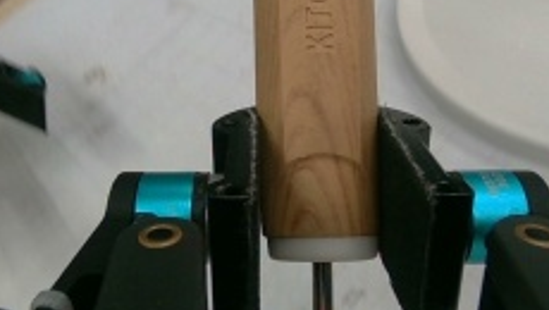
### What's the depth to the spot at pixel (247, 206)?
I'd estimate 6.7 centimetres.

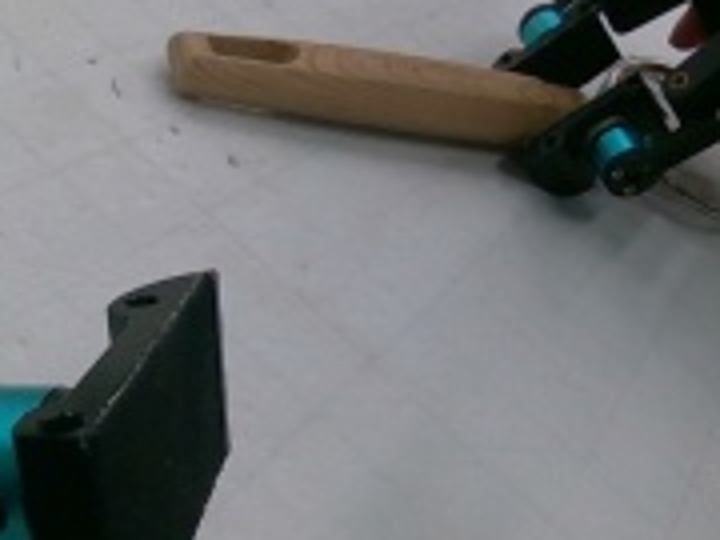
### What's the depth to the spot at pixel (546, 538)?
I'd estimate 16.7 centimetres.

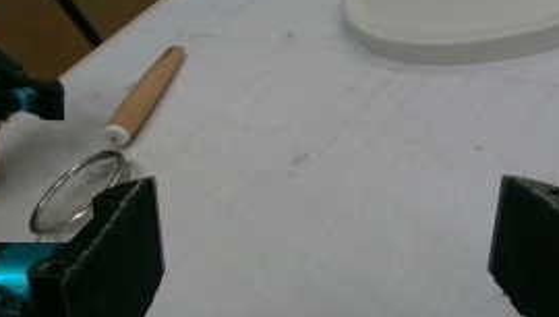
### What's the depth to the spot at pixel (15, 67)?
I'd estimate 34.6 centimetres.

